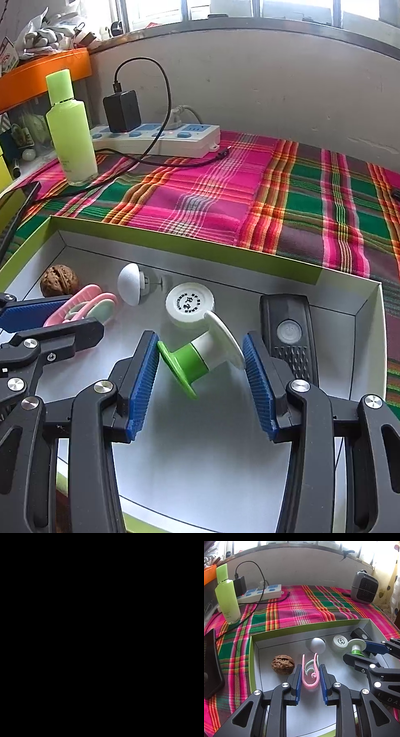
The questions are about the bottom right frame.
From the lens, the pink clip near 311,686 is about 10 cm away.
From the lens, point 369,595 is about 27 cm away.
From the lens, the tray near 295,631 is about 14 cm away.
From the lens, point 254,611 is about 22 cm away.
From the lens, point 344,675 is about 12 cm away.
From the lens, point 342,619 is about 21 cm away.
